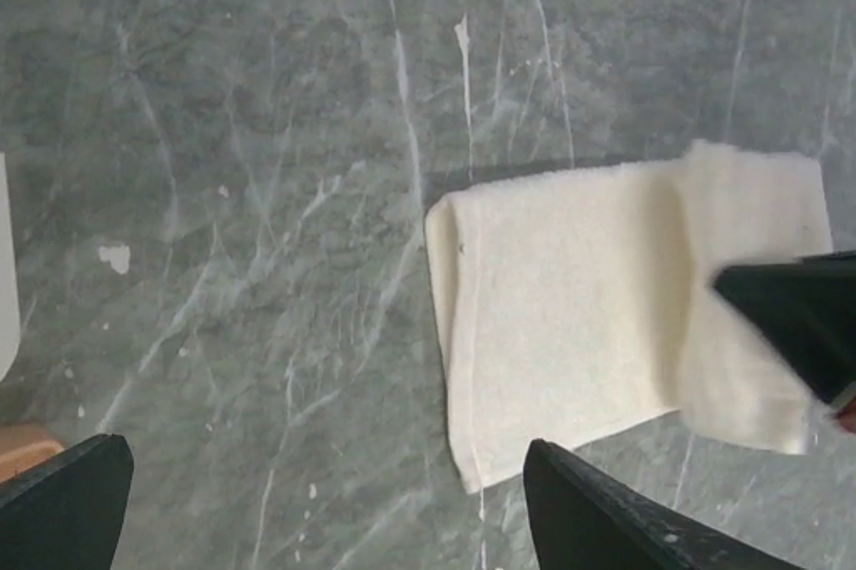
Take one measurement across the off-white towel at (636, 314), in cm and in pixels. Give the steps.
Real span: about 15.5 cm
Edges: (619, 165), (649, 418)
Span in pixels = sqrt((649 - 619)^2 + (418 - 165)^2) = 255 px
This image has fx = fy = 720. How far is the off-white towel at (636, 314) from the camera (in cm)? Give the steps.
Depth = focal length * real span / span in pixels = 720 * 15.5 / 255 = 43.8 cm
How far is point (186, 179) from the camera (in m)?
0.296
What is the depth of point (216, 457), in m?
0.311
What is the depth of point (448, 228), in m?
0.363
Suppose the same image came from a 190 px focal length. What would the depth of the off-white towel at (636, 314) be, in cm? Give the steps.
Depth = focal length * real span / span in pixels = 190 * 15.5 / 255 = 11.5 cm
